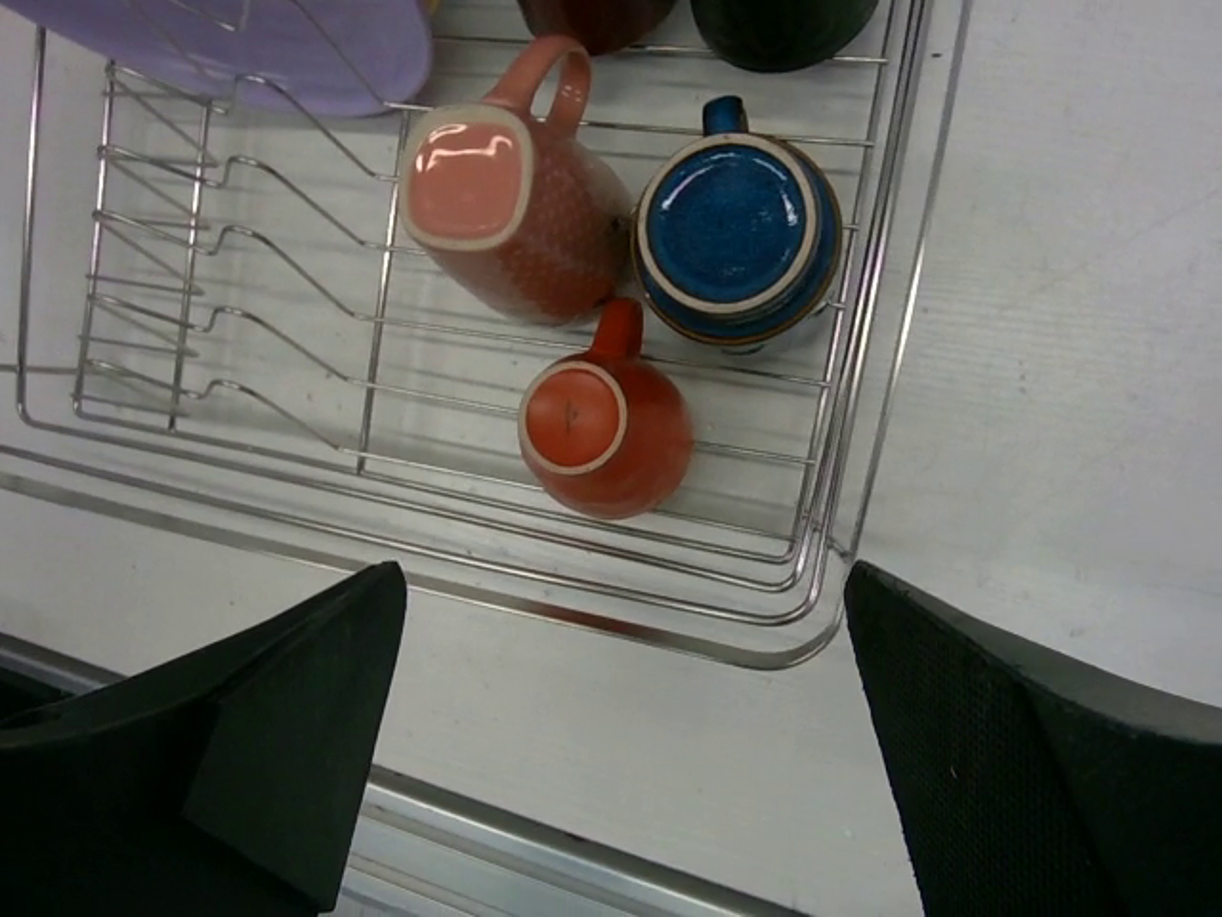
Input: Identify the one closer to the camera: the pink cup at (510, 205) or the black cup at (770, 37).
Output: pink cup
Input: What would you say the width of the blue cup at (739, 228) is in mm? Digits only.
Output: 60
Input: How far off is the orange cup at (604, 428) from whoever took this picture in mm? Digits only.
Output: 247
